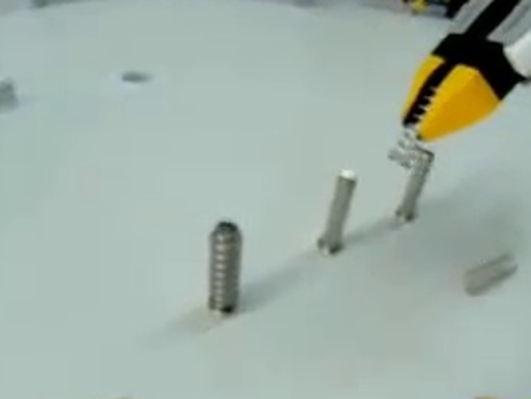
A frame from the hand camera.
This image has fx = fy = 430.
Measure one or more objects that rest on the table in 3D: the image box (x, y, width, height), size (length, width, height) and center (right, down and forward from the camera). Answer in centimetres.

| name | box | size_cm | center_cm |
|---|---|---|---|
| metal cylinder | [208, 221, 34, 94] | [1.4, 0.9, 5.7] | [-2.1, 3.9, 21.5] |

